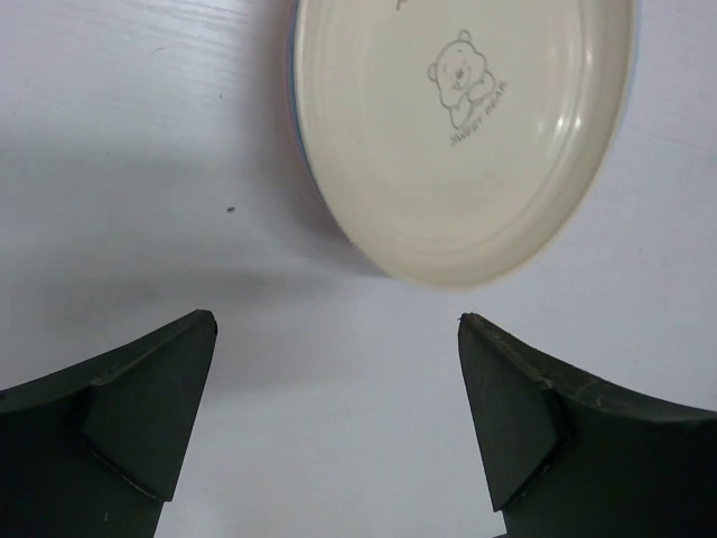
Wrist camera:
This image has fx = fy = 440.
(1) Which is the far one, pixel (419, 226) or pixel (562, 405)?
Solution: Pixel (419, 226).
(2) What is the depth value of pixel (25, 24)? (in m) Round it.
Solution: About 0.16m.
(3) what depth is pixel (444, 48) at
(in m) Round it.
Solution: About 0.21m.
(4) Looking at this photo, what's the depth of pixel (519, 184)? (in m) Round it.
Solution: About 0.26m.
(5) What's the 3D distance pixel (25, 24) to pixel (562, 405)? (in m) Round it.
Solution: About 0.21m.
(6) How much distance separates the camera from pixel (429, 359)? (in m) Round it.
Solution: About 0.31m.
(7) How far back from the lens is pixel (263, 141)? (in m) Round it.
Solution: About 0.21m.
